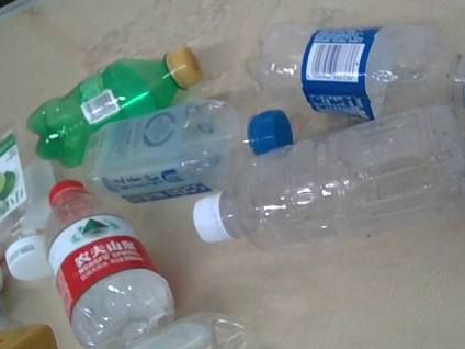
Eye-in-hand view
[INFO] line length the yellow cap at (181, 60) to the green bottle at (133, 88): 4 cm
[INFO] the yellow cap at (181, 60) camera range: 34 cm
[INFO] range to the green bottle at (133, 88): 34 cm
